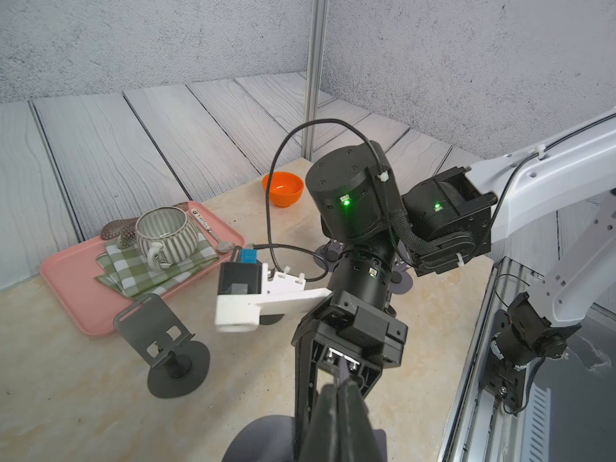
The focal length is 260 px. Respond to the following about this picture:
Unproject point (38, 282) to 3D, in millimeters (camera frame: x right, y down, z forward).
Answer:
(-459, 84, 487)

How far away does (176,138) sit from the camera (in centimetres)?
62.3

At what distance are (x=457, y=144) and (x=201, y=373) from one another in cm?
73.4

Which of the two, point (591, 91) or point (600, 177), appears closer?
point (600, 177)

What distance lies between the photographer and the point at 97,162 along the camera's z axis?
0.534 metres

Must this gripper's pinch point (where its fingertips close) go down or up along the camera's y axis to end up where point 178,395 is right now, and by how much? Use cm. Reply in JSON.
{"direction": "down", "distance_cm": 16.6}

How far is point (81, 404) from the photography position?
36.6 cm

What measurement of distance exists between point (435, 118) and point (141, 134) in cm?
68.1

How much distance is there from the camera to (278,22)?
67.5cm

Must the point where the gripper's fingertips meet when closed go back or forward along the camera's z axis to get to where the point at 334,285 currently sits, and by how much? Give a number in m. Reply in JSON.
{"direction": "forward", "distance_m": 0.126}

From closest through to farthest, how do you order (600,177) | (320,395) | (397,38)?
(320,395) → (600,177) → (397,38)

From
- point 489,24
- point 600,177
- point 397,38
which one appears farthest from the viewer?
point 397,38

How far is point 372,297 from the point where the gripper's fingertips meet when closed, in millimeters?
124

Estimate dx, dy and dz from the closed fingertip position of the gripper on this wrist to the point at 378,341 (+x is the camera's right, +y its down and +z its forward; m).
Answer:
(0.041, 0.017, 0.081)

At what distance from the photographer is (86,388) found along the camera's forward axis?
37.9 cm

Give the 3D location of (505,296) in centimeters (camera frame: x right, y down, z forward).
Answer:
(47.1, 14.6, 56.6)

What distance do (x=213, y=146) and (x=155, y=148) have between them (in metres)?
0.136

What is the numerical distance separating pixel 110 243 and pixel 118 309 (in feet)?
0.500

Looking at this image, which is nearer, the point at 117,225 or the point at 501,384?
the point at 501,384

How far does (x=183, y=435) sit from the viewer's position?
34.6 cm

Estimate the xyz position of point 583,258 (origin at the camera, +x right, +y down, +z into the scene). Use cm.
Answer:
(35.9, 3.3, 30.1)

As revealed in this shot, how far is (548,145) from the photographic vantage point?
8.25 inches

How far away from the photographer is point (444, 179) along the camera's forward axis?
0.762 feet

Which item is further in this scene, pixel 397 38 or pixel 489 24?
pixel 397 38

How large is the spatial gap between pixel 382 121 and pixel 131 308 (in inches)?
28.40

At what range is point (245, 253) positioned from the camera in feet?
0.717

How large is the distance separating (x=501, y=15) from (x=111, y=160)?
0.814m
